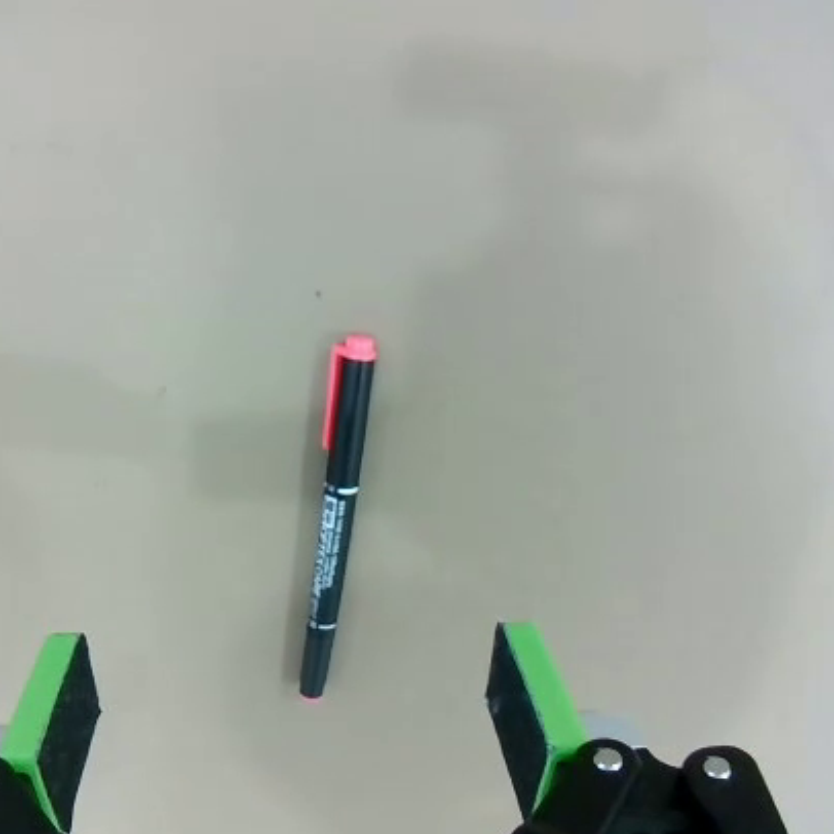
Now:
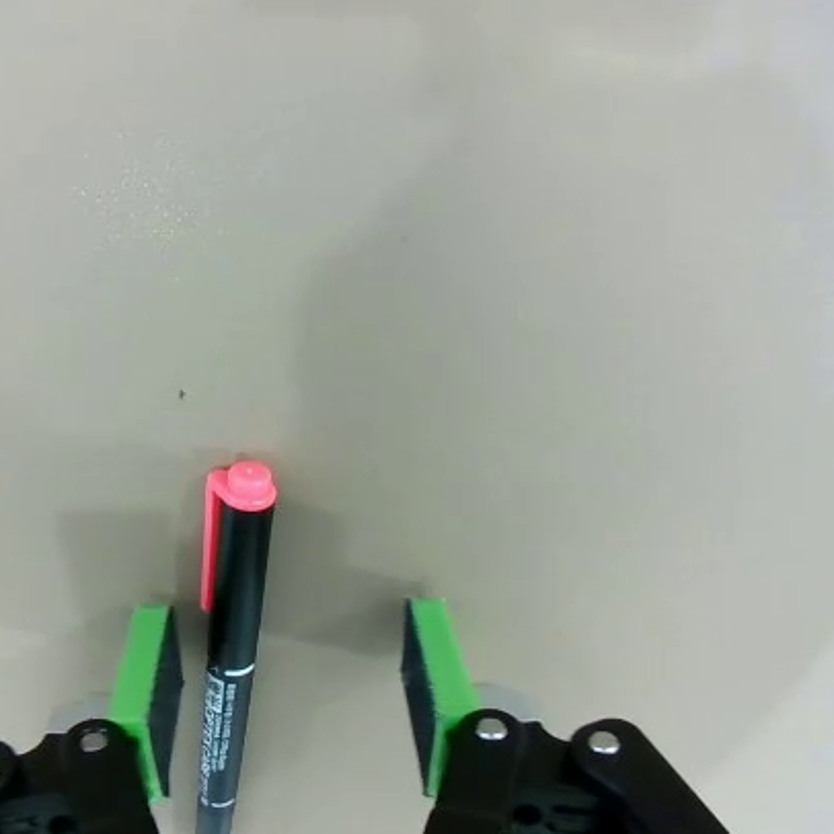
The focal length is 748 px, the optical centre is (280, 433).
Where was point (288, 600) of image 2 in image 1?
[381, 443]
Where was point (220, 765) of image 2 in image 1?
[329, 582]
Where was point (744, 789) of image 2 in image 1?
[741, 665]
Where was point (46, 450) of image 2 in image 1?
[231, 332]
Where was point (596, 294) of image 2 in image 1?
[562, 233]
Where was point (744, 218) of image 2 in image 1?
[651, 186]
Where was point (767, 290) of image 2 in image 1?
[673, 230]
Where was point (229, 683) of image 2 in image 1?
[340, 500]
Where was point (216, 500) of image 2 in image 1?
[338, 357]
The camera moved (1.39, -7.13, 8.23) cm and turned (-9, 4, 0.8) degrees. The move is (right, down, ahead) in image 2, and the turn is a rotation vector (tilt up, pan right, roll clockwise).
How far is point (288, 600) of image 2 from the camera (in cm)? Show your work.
In image 1: (381, 443)
Lens distortion: small
Without the rotation = (381, 443) rotated by (9, -4, -0.8) degrees = (328, 324)
Parallax in y = 324 − 600 = -276 px
Pixels from centre = 324 − 433 = -109 px
Depth = (focal length × move down − pixels from centre × move ahead) / parallax = (748 × (-7.13) − (-109) × 8.23) / (-276) = (-5333.24 − (-897.07)) / (-276) = -4436.17 / (-276) = 16.1 cm
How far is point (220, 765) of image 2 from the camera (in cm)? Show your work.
In image 1: (329, 582)
Lens distortion: too large to triangulate
Depth ≈ 17.3 cm
